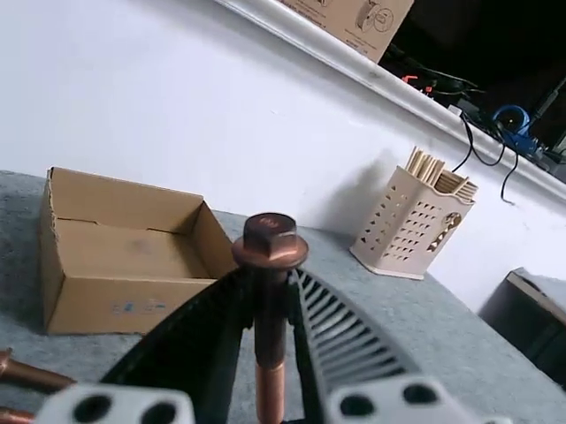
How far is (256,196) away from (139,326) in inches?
12.51

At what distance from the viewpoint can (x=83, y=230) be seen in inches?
14.77

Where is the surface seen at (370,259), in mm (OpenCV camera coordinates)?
(138, 76, 630)

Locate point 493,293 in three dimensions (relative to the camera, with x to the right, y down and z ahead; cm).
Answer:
(59.2, 23.3, 112.7)

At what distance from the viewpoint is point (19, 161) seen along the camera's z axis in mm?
412

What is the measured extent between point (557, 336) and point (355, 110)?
101.2 centimetres

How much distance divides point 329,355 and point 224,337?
2.6 cm

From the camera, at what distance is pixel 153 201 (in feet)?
1.326

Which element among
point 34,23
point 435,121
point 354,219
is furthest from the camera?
point 354,219

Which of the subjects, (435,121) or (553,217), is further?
(553,217)

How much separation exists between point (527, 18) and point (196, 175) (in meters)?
0.996

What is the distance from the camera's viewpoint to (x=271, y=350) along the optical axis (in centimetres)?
13.0

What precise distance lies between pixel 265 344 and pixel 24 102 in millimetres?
388

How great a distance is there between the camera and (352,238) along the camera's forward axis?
28.62 inches

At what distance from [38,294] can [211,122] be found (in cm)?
28.2

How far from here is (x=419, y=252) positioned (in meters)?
0.658

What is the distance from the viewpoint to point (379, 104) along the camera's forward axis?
0.616 meters

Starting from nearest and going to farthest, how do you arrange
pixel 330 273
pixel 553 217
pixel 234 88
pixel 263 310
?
pixel 263 310
pixel 234 88
pixel 330 273
pixel 553 217

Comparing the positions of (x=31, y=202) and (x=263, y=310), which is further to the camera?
(x=31, y=202)

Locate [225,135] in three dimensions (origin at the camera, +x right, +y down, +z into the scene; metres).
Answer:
(-0.075, -0.097, 0.512)

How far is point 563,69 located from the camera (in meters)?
1.159

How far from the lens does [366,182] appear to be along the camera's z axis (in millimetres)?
688
